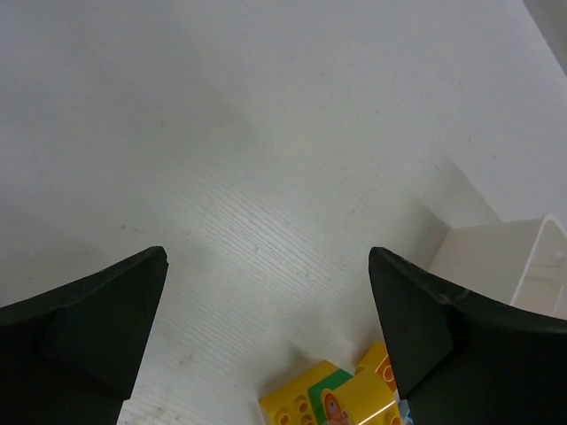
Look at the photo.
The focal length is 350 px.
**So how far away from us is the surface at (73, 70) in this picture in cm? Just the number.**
20

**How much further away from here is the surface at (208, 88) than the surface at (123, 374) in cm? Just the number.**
13

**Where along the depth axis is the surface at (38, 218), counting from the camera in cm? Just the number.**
19

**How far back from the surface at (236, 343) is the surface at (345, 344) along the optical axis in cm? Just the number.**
4

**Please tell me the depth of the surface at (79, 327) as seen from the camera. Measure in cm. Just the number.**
8

